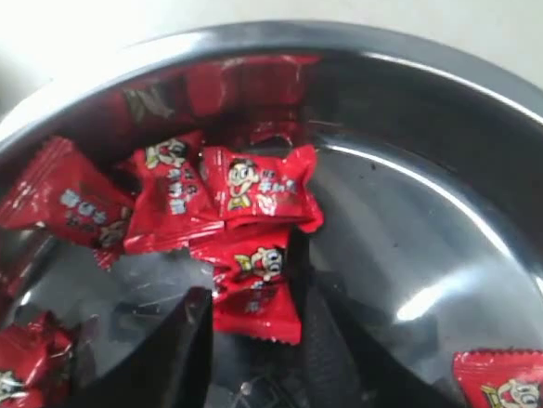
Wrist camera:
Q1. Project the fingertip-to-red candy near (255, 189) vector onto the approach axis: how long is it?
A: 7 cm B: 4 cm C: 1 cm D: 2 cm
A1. D

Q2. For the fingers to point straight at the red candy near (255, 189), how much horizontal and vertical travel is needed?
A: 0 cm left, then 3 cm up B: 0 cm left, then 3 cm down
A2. A

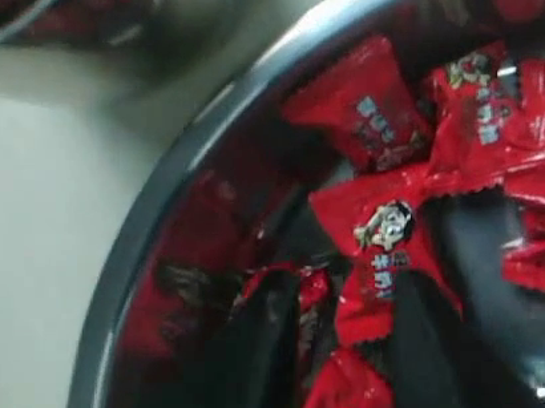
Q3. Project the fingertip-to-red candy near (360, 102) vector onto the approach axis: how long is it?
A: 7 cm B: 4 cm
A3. B

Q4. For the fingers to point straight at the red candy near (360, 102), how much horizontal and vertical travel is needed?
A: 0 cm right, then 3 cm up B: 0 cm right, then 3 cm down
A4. A

